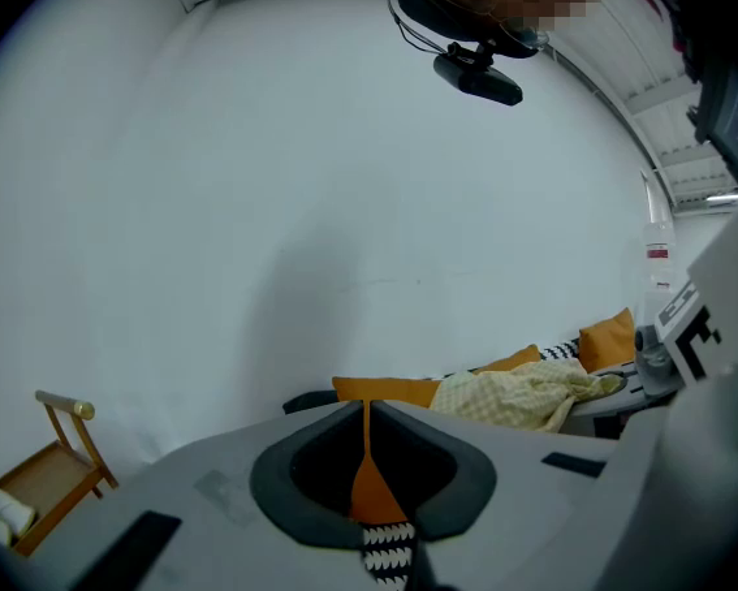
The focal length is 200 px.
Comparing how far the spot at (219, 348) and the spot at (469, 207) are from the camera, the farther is the spot at (469, 207).
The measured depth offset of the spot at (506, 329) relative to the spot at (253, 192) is 17 cm.
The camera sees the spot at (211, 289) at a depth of 42 cm.
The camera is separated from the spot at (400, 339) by 51 cm.
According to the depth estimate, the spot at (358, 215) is 46 cm from the camera.
